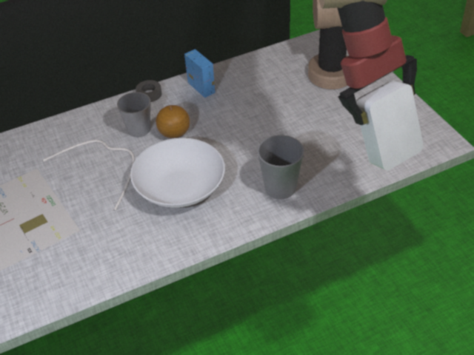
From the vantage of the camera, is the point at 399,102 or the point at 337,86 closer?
the point at 399,102

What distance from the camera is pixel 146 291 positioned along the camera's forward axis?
4.155 ft

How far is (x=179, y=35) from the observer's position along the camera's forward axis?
1.94 meters

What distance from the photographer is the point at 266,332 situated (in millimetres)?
1948

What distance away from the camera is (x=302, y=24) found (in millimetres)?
2991

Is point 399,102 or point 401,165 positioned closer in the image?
point 399,102

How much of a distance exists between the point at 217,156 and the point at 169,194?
12.2cm

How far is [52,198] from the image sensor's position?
4.609 feet

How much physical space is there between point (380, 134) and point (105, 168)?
0.63m

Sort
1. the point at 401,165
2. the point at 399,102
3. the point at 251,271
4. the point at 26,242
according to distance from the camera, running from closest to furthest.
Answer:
the point at 399,102, the point at 26,242, the point at 401,165, the point at 251,271

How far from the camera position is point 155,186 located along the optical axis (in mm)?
1409

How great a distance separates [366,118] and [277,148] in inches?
13.10

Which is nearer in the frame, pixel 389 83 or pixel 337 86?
pixel 389 83

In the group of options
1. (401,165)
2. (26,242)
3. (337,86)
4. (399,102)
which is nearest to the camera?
(399,102)

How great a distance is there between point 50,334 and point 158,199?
0.81 m

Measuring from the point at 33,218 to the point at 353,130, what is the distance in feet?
2.26

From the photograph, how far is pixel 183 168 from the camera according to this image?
4.735ft

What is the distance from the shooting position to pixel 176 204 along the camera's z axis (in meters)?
1.32

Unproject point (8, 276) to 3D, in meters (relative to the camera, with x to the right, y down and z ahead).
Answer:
(-0.416, 0.181, 1.273)

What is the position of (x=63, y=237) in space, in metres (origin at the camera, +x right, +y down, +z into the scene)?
(-0.331, 0.114, 1.333)

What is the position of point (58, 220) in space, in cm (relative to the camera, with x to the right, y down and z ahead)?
(-34.7, 8.3, 136.4)

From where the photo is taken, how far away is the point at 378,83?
1.62 m

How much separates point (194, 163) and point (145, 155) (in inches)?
3.99
